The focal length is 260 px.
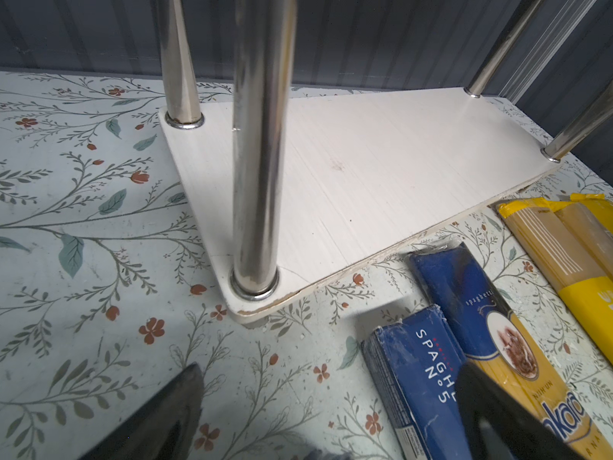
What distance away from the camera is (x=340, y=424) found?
0.184m

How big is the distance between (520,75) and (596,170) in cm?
29.3

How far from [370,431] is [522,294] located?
24.0cm

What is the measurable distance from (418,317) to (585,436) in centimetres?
15.3

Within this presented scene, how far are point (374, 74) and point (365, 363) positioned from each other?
1.706 ft

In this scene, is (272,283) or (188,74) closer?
(272,283)

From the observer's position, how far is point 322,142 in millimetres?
261

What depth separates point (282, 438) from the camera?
0.576 feet

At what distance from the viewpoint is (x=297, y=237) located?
19.0 cm

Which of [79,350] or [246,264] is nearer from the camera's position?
[246,264]

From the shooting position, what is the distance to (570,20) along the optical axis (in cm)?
54.0

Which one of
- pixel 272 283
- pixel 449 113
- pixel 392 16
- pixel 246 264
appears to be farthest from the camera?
pixel 392 16

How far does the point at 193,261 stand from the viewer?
0.235 metres

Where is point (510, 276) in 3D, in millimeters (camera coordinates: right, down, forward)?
(250, 53, 294)

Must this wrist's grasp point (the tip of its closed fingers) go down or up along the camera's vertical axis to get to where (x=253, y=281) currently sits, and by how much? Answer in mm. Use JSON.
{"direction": "up", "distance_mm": 25}

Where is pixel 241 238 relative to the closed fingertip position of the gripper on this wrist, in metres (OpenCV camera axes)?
(-0.036, -0.047, 0.023)

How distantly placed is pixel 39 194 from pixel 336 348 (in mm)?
286

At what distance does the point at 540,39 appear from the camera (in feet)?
1.919

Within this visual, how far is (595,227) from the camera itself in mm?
332

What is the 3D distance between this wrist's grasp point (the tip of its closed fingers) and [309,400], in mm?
117

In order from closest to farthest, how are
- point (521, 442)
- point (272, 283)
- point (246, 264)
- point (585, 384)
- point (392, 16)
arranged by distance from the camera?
point (521, 442)
point (246, 264)
point (272, 283)
point (585, 384)
point (392, 16)

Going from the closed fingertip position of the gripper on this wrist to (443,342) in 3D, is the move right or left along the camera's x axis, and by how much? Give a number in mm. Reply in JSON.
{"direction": "right", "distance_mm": 100}

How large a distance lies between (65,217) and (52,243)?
0.081 feet

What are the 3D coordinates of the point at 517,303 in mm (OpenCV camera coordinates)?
(239, 78, 272)

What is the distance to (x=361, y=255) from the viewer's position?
0.191 metres

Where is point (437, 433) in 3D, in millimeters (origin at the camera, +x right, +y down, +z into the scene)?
(84, 121, 156)
